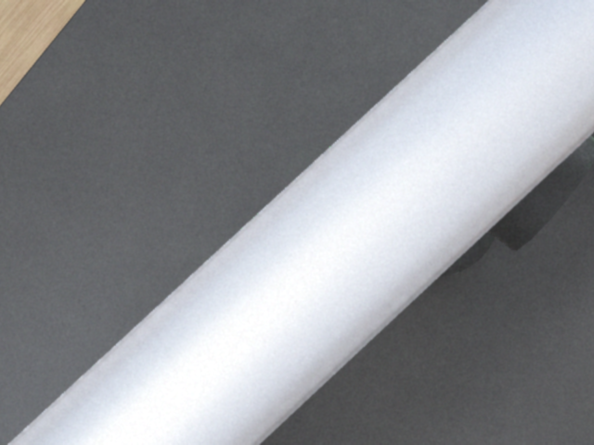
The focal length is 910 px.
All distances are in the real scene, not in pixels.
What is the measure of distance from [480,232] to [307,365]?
0.211ft

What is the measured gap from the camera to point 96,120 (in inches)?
24.49

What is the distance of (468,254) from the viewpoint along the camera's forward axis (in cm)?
58.5

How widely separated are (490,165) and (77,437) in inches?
5.42

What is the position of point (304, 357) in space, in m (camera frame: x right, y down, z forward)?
(0.002, 0.038, 0.256)

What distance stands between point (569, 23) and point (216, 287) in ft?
0.406

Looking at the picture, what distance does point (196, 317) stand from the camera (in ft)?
0.843

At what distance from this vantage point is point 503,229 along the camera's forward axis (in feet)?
1.407

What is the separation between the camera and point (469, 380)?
0.606m

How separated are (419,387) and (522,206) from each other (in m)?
0.223

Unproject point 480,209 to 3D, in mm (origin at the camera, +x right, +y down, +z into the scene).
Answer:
(52, -4, 259)

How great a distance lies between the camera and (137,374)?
0.257 metres

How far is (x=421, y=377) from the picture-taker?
0.604 metres

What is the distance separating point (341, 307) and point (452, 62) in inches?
3.04

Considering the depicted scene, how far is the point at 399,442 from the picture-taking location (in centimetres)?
59.6

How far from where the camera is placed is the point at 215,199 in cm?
61.7

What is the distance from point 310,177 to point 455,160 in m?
0.043

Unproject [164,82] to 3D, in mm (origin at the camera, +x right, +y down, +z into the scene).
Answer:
(-90, -96, 629)
